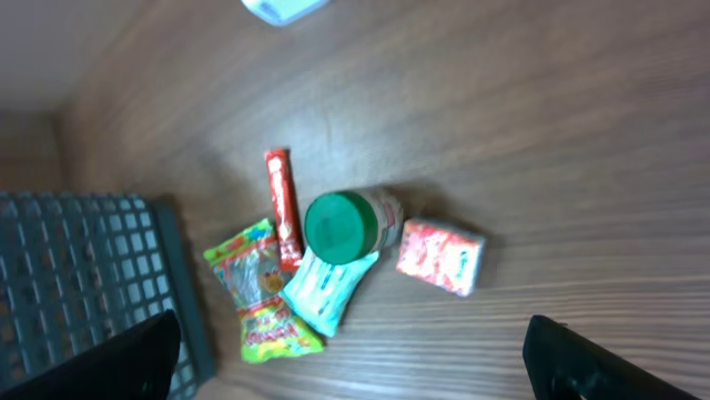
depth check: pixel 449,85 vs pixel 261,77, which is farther pixel 261,77
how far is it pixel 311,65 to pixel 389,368 ~0.358 m
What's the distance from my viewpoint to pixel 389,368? ~0.402 m
